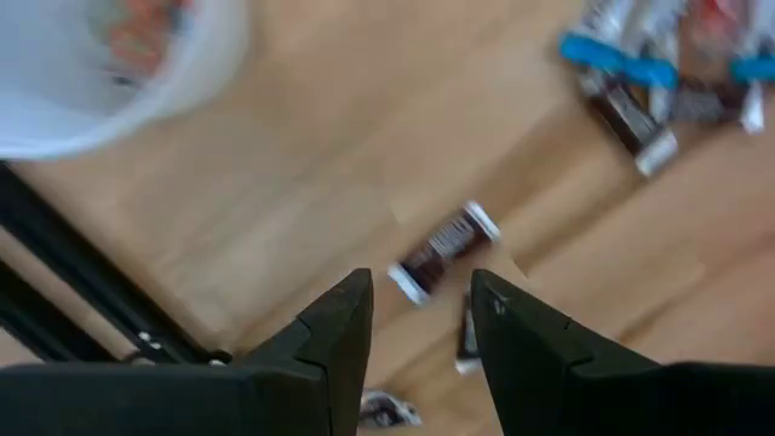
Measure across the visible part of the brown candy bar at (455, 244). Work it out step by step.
Real size ≈ 8.1 cm
Endpoints: (402, 289), (488, 217)
Size in pixels = √((488 - 402)² + (289 - 217)²) = 112 px
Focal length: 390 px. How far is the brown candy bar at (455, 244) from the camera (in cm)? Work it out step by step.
Depth = focal length · real size / size in pixels = 390 · 8.1 / 112 = 28.2 cm
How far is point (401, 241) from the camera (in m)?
0.284
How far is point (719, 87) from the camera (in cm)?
26.2
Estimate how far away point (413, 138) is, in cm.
26.7
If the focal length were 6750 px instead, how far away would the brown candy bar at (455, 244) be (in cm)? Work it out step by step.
Depth = focal length · real size / size in pixels = 6750 · 8.1 / 112 = 488.2 cm
